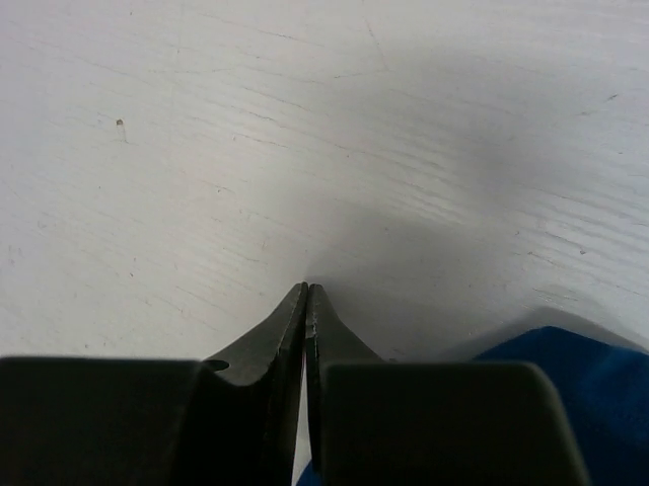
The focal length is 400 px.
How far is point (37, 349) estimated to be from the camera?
8.80 inches

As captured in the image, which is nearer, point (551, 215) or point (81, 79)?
point (551, 215)

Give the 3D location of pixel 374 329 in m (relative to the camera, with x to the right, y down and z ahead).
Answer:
(0.018, 0.029, 0.144)

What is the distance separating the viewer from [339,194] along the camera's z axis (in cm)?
14.0

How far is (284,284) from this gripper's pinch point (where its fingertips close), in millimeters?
11

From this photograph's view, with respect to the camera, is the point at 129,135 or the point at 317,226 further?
the point at 129,135

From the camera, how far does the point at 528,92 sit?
0.373ft

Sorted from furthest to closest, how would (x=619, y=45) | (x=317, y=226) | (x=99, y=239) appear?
1. (x=99, y=239)
2. (x=317, y=226)
3. (x=619, y=45)

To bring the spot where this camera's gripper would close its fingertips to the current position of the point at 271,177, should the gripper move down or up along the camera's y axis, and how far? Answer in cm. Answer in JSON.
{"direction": "up", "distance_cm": 4.3}

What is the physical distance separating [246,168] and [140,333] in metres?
0.10

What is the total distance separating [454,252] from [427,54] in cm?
6.3

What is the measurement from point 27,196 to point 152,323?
0.325 feet

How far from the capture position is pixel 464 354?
5.23 inches

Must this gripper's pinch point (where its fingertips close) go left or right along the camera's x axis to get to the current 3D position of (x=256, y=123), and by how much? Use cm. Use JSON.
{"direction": "left", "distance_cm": 1.9}

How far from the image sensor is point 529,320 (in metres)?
0.12

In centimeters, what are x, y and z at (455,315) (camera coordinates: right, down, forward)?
(4.4, 2.2, 13.2)

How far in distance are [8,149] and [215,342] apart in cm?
15.3

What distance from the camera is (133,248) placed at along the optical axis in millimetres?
183

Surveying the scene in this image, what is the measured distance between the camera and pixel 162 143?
167mm

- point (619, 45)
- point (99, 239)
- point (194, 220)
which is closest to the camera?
point (619, 45)

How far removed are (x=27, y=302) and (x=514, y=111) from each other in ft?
0.84

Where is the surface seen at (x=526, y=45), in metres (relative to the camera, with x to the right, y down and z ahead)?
(0.058, -0.058, 0.112)

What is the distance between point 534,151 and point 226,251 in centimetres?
11.6

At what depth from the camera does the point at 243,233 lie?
0.16 m

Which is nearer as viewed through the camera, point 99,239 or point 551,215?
point 551,215

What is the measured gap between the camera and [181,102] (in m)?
0.16

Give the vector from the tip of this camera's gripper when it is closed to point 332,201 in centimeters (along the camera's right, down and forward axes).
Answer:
(0.9, -3.3, -0.7)
